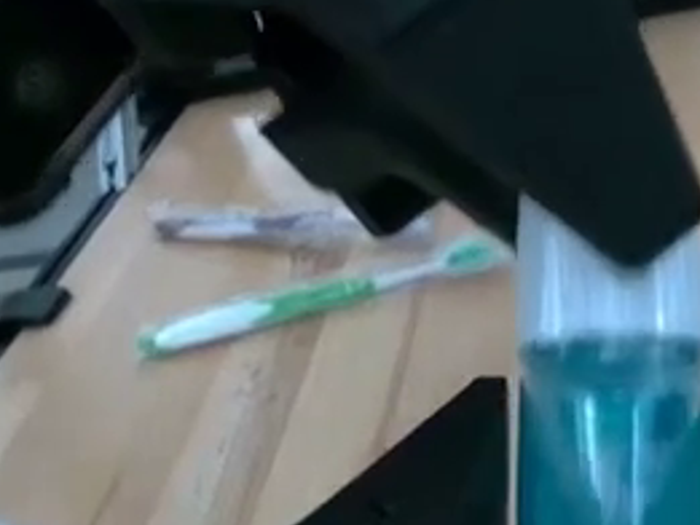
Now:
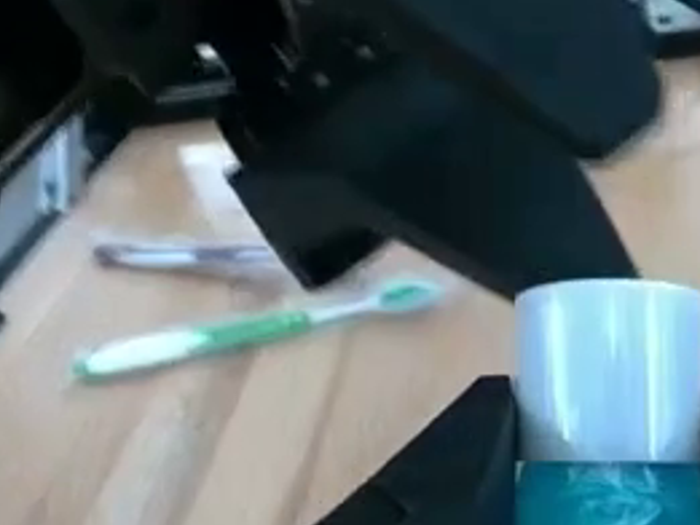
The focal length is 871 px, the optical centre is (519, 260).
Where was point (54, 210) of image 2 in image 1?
[114, 188]
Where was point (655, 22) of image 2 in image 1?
out of view
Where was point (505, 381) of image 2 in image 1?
on the gripper
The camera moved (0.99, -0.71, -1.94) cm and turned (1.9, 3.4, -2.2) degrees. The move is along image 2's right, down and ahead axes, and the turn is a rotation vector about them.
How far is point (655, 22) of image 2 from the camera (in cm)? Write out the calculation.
Same point in image 1: out of view, so can't triangulate
Estimated depth ≈ 59.9 cm
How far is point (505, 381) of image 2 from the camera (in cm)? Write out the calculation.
Same point in image 1: it moves with the camera, so can't triangulate
Estimated depth ≈ 10.2 cm
